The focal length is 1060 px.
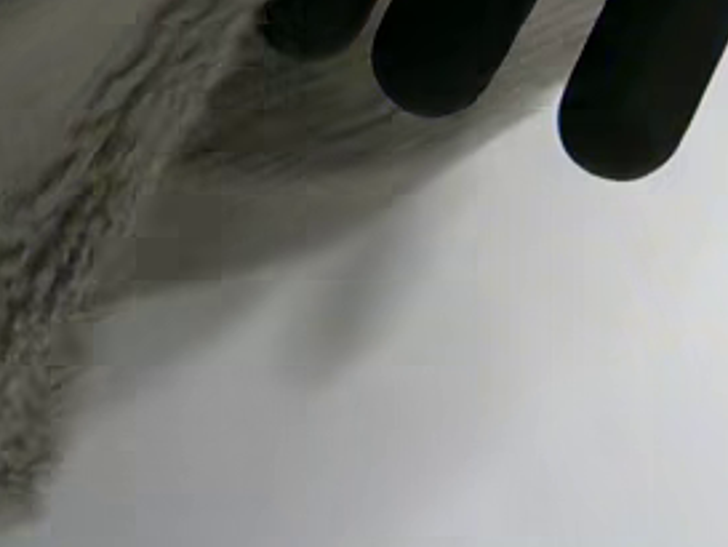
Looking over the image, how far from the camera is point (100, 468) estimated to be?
15.9 centimetres

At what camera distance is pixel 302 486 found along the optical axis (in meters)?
0.179

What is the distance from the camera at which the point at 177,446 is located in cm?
16.8

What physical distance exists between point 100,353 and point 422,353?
0.212 feet

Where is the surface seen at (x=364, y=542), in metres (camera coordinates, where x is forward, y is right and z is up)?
(0.183, 0.000, -0.045)

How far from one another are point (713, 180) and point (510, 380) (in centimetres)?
10.1

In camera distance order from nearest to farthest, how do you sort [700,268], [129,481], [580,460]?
[129,481] → [580,460] → [700,268]

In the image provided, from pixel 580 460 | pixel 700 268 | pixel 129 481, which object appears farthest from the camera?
pixel 700 268

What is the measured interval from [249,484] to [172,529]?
0.051ft

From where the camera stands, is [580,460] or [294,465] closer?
[294,465]

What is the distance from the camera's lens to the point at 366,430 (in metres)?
0.190

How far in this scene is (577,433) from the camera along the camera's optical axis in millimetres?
220

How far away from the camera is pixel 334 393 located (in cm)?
18.8

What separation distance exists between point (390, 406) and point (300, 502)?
0.087 feet

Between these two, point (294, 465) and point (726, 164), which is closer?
point (294, 465)

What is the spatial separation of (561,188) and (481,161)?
0.077 feet

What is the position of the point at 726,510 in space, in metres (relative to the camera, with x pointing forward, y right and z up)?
(0.239, 0.078, -0.051)

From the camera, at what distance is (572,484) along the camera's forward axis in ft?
0.706

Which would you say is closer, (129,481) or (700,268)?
(129,481)

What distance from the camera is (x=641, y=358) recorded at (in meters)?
0.239

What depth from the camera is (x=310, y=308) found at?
0.191 m

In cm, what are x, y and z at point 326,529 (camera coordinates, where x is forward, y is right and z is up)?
(17.9, -0.6, -4.2)
